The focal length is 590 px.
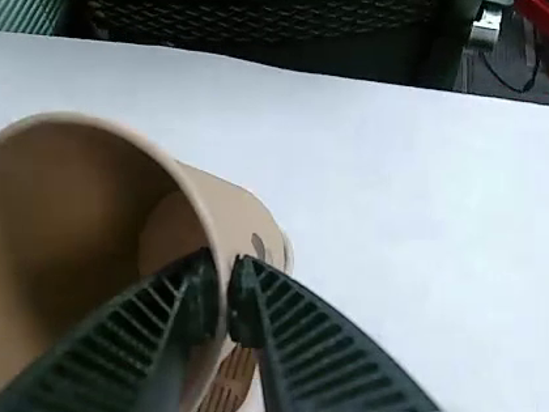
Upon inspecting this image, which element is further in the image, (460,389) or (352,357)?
(460,389)

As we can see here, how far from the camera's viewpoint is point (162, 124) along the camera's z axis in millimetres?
423

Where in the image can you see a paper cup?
[45, 247]

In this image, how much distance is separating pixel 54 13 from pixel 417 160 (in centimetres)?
114.7

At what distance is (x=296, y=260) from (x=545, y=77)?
1.22m

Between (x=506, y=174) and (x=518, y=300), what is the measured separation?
8.8cm

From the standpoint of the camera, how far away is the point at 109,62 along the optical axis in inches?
17.79

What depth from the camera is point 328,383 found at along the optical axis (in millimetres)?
94

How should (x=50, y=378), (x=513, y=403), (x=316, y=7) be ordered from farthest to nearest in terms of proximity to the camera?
1. (x=316, y=7)
2. (x=513, y=403)
3. (x=50, y=378)

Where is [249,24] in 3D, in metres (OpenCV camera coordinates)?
(-0.028, -0.202, 0.644)

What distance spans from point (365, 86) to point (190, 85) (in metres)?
0.13

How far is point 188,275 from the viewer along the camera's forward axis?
0.12m

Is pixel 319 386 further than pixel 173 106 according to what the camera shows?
No

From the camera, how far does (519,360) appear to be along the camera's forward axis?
34.4 centimetres

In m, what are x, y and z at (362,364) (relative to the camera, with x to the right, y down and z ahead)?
(0.014, 0.026, 0.098)

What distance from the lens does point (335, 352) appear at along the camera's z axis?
0.332ft

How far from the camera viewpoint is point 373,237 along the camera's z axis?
1.250 feet

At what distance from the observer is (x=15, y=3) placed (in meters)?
1.16
